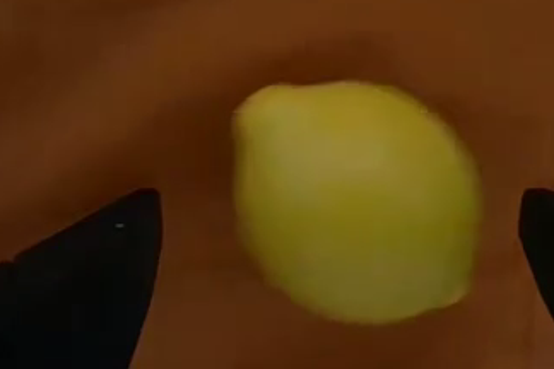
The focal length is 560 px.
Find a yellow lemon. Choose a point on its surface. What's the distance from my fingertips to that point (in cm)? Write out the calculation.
Where the fingertips would meet: at (345, 222), depth ~ 11.0 cm
Yellow lemon: at (354, 197), depth ~ 9.6 cm
Ahead = object depth - fingertip depth = 9.6 - 11.0 = -1.4 cm
Right of the fingertips ~ 0.0 cm
Down from the fingertips ~ -0.7 cm
Straight-line distance = sqrt(ahead**2 + right**2 + down**2) = sqrt((-1.4)**2 + 0.0**2 + (-0.7)**2) = 1.6 cm
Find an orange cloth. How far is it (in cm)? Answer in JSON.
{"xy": [0, 16], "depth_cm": 10.2}
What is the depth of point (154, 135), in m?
0.112
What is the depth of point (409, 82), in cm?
12.4
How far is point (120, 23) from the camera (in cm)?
10.8
